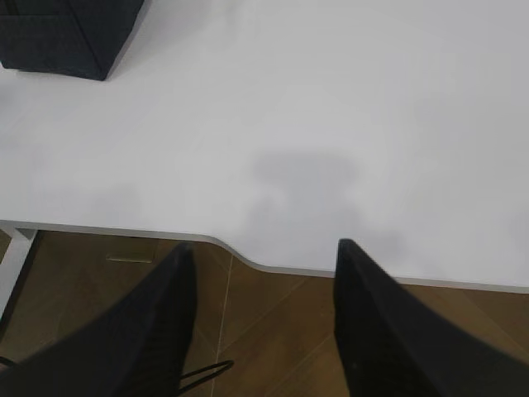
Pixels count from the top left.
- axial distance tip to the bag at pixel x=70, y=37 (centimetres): 33.6
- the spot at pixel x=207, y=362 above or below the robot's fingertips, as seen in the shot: below
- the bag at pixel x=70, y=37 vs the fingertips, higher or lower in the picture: higher
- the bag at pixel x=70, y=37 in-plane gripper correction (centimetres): left 18.4, up 3.7
